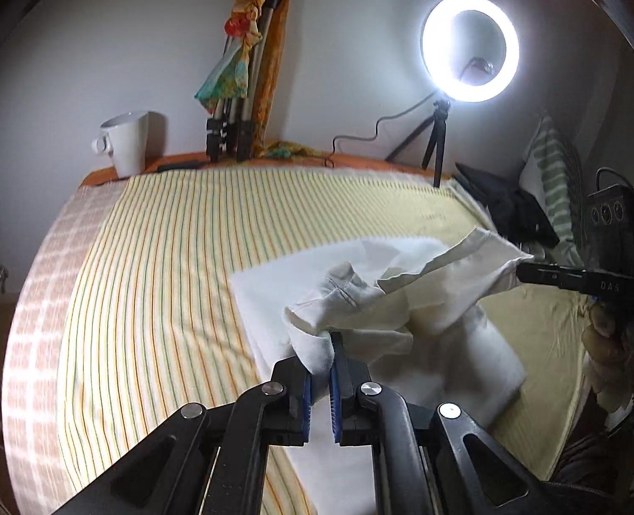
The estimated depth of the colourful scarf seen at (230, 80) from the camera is 30 cm.
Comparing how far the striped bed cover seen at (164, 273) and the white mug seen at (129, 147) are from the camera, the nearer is the striped bed cover.
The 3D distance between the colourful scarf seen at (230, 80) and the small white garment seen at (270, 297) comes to 32 cm.
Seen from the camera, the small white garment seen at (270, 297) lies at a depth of 22 cm.
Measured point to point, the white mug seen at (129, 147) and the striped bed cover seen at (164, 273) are 25 cm apart.
